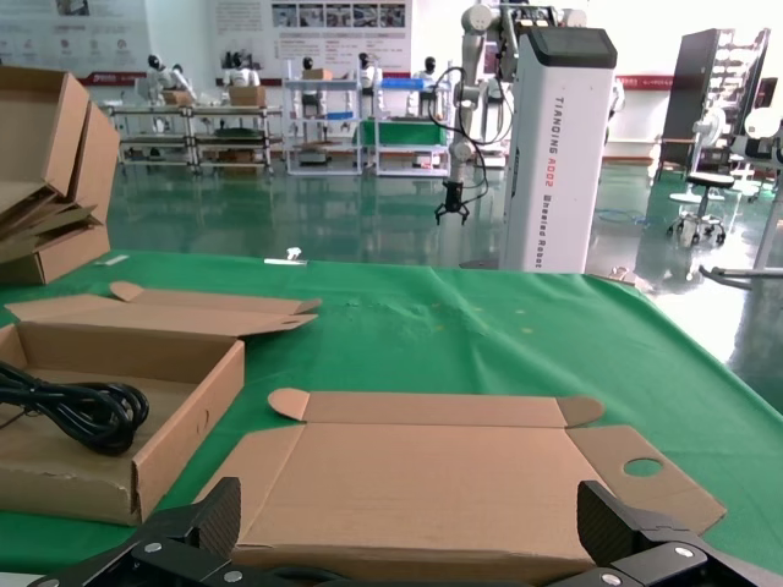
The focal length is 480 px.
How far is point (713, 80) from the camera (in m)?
4.482
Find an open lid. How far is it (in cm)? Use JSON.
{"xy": [427, 476], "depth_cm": 34.3}
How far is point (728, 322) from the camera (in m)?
2.424
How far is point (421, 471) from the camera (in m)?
0.349
